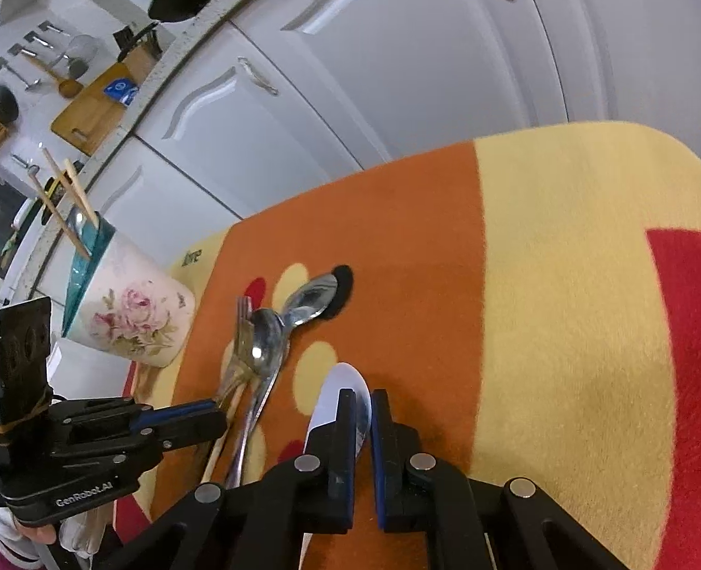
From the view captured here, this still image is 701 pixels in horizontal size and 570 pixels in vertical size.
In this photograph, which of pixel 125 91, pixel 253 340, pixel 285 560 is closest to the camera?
pixel 285 560

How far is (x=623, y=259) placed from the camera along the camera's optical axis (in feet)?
0.332

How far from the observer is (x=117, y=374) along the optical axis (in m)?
0.584

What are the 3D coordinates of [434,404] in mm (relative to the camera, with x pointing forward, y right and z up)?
(122, 35, -49)

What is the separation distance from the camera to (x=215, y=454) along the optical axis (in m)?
0.176

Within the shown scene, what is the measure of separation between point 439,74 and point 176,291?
0.502m

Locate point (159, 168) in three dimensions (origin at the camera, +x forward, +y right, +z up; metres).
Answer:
(0.719, -0.517, 0.331)

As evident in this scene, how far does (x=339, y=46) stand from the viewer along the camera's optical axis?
425mm

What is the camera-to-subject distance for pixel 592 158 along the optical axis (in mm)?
131

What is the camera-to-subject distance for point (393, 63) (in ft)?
1.438

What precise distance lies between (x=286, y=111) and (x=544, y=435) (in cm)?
65.9

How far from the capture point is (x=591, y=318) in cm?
10.1

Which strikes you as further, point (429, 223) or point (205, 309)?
point (205, 309)

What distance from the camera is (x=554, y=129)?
0.155 metres

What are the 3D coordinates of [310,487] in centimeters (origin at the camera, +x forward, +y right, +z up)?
(6.9, -1.1, -5.1)

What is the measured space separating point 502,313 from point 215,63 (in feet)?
2.120

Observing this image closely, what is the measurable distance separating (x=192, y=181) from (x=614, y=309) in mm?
958

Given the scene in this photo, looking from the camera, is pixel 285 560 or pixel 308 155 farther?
pixel 308 155

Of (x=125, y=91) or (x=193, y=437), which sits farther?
(x=125, y=91)

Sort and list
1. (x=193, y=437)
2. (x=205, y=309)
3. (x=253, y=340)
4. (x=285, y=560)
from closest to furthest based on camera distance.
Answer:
1. (x=285, y=560)
2. (x=193, y=437)
3. (x=253, y=340)
4. (x=205, y=309)

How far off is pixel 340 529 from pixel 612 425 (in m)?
0.098

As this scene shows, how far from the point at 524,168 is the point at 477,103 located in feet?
1.371

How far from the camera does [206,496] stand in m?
0.058
